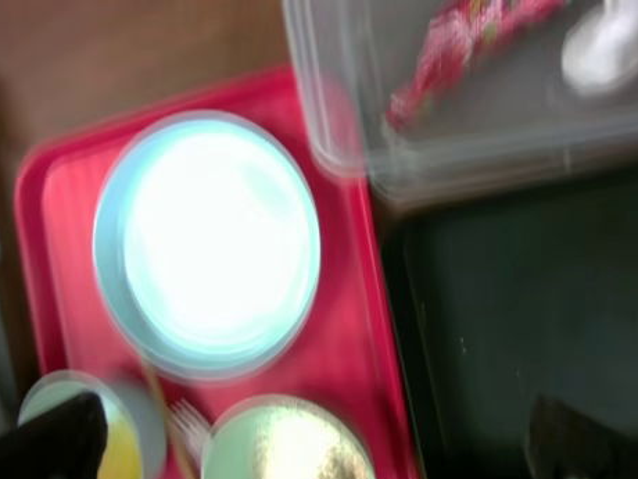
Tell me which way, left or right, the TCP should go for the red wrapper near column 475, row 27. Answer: right
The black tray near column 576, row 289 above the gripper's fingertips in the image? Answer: yep
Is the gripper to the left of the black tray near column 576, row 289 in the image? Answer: yep
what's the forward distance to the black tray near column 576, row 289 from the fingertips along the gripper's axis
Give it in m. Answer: 0.162
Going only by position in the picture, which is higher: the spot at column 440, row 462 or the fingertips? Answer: the fingertips
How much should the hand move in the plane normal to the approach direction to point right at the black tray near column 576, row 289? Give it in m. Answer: 0.155 right, 0.062 down
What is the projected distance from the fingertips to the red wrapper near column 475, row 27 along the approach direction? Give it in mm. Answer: 225
